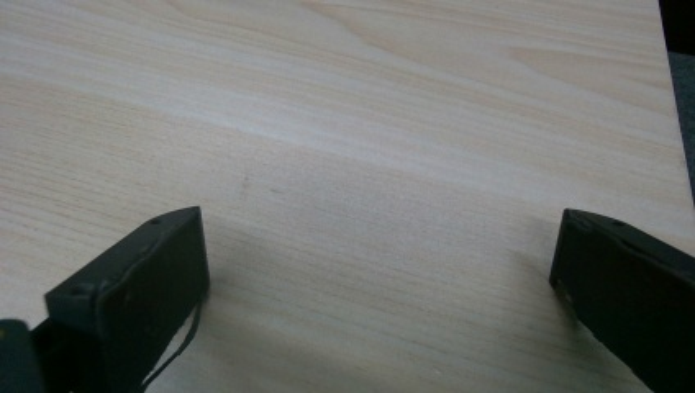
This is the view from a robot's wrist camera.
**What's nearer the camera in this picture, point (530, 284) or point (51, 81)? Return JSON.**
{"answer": "point (530, 284)"}

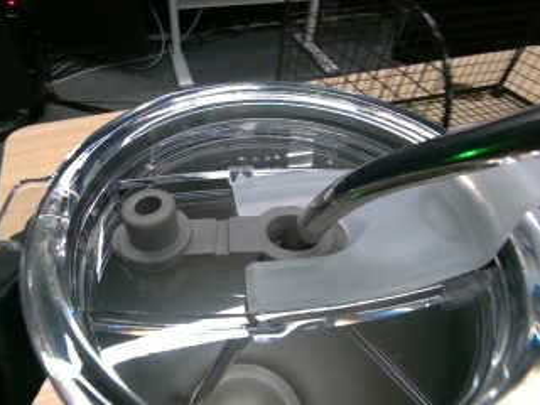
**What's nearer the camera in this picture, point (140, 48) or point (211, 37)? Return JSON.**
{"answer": "point (140, 48)"}

